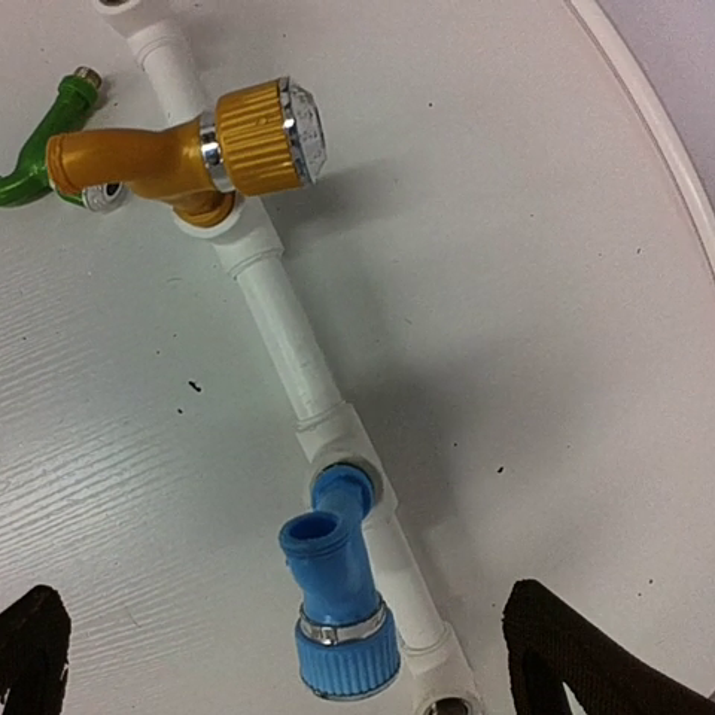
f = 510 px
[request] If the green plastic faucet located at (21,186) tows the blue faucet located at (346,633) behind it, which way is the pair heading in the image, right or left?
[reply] Left
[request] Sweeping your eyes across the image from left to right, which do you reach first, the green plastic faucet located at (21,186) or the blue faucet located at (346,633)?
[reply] The green plastic faucet
